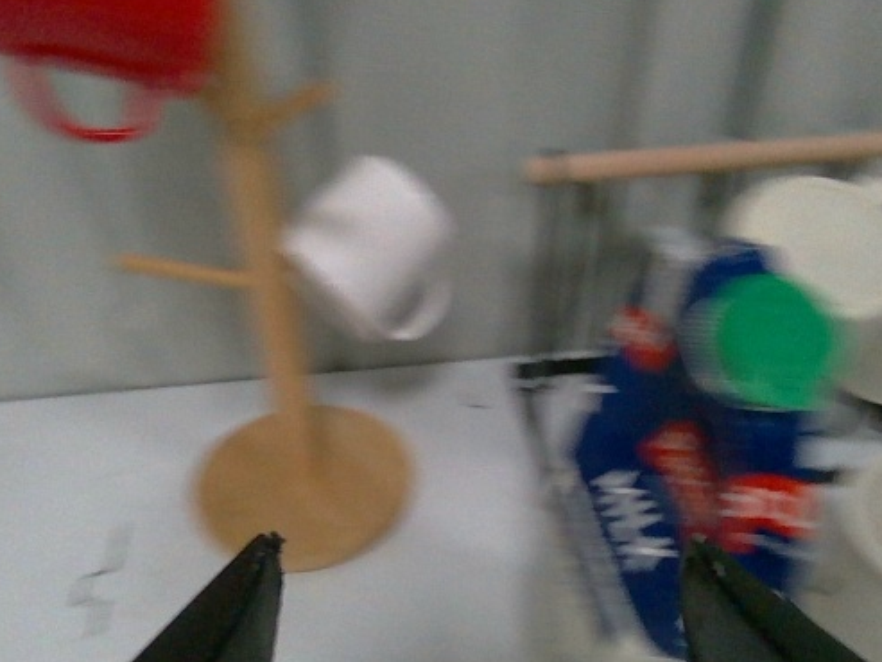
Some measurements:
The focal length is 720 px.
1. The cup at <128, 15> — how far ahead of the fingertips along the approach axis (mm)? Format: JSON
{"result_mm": 174}
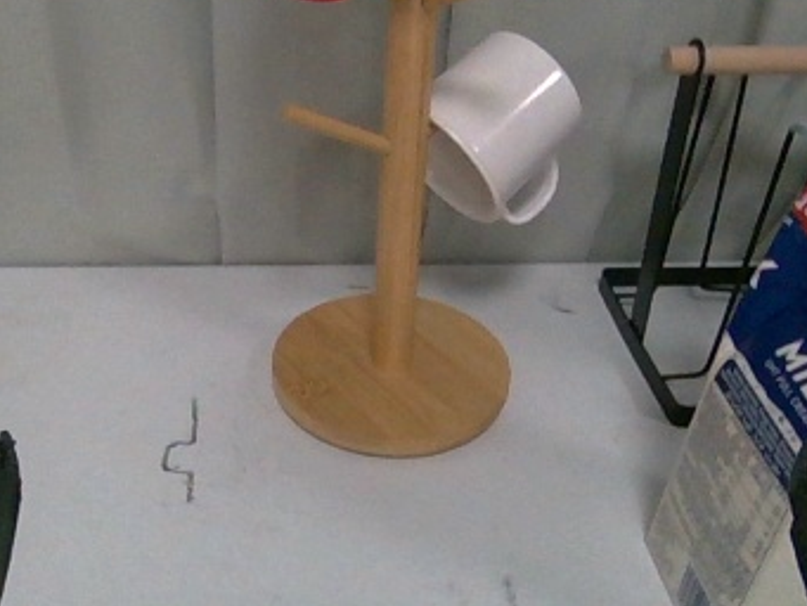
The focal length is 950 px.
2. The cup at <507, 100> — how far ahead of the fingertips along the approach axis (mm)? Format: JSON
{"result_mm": 333}
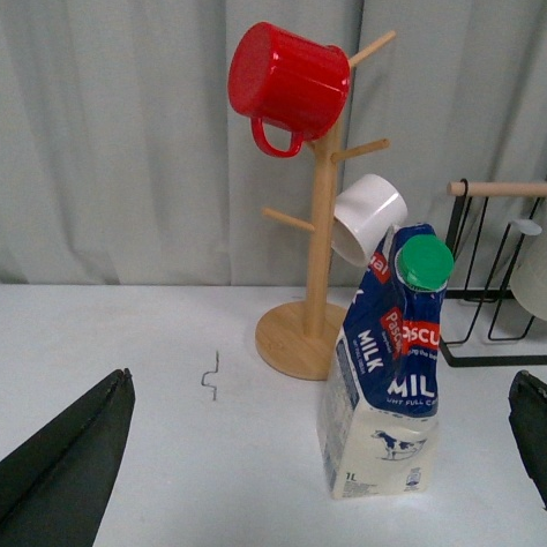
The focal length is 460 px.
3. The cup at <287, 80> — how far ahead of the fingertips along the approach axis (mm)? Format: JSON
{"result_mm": 264}
